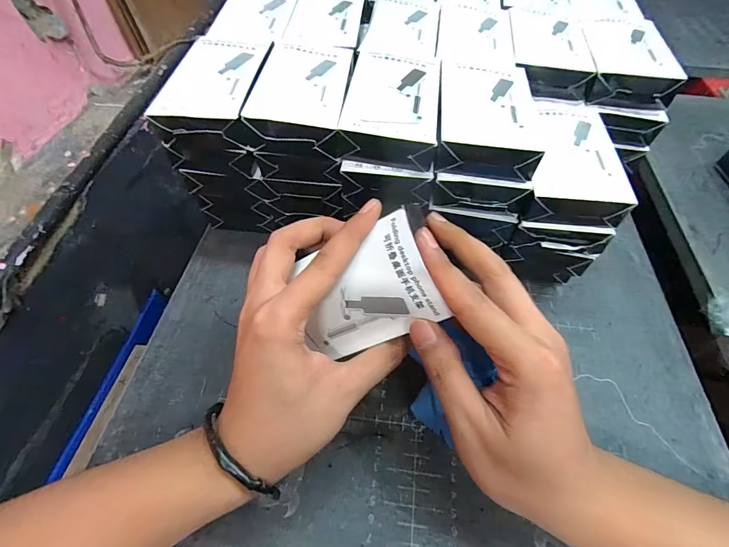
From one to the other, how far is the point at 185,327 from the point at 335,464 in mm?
169

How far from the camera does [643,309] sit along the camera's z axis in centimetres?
33.8

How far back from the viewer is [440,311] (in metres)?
0.20

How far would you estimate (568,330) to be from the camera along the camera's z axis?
1.072ft

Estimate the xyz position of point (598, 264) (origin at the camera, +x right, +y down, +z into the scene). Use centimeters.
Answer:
(23.4, -0.9, 36.9)

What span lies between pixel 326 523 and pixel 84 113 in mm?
783

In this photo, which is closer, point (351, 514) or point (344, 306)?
point (344, 306)

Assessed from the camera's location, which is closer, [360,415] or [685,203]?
[360,415]

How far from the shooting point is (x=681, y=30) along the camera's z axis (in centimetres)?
69.8

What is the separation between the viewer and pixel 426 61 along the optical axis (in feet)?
1.01

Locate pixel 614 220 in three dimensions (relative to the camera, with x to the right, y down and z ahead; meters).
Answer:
(0.185, -0.040, 0.271)

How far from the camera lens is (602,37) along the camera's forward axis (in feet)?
1.11

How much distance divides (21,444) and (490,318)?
0.69 m

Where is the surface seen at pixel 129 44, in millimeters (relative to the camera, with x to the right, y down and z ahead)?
(-472, -460, 733)

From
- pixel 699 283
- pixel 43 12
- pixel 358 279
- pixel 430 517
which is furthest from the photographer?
pixel 43 12

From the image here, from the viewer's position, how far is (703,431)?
0.918ft

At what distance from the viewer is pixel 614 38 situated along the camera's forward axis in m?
0.34

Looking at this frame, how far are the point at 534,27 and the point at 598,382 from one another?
13.01 inches

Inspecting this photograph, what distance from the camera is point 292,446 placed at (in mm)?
202

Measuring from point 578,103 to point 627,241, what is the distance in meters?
0.16

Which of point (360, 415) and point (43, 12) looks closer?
point (360, 415)

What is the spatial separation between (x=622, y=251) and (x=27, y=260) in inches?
28.40

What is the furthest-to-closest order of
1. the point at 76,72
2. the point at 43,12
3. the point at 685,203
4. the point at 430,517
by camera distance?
the point at 76,72, the point at 43,12, the point at 685,203, the point at 430,517
